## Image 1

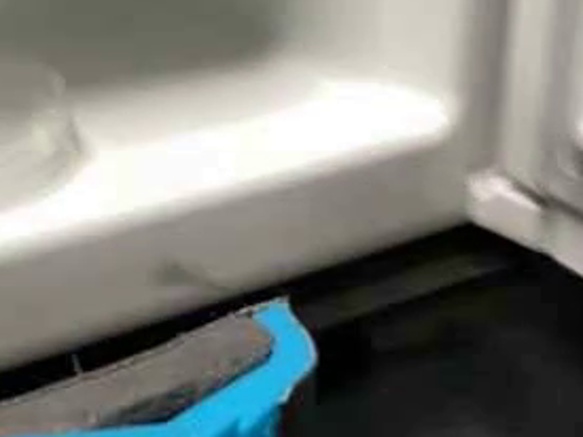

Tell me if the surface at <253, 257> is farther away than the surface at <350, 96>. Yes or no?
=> no
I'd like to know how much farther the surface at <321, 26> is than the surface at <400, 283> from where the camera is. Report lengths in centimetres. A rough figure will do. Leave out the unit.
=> 7
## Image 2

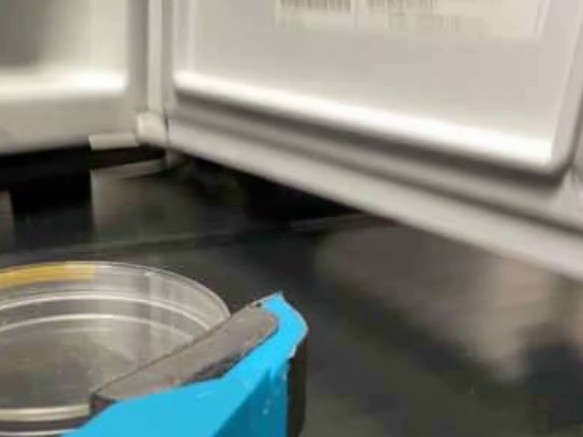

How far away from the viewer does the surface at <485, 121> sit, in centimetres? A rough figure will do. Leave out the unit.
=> 28
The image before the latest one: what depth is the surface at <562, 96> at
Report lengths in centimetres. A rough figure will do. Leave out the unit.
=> 31
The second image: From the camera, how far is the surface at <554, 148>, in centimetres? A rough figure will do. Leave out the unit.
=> 26
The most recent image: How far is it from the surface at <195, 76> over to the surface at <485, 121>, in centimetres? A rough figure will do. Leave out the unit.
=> 22
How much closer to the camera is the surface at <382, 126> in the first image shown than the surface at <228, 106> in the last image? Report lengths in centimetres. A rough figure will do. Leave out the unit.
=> 7
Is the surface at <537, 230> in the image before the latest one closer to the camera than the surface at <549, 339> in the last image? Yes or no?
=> no
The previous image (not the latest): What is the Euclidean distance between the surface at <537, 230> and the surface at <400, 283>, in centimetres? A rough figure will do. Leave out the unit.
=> 5
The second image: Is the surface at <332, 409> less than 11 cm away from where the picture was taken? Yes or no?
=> no
